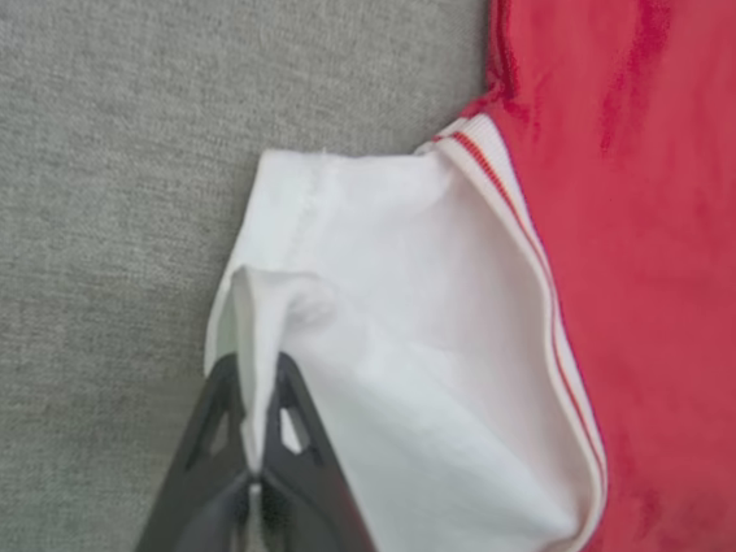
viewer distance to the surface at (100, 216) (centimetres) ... 12.8
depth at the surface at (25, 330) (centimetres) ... 12.0
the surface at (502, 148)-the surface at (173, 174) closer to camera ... surface at (173, 174)
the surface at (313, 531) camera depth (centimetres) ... 6.9
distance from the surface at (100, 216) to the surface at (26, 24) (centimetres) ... 4.1
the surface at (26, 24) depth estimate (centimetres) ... 12.1
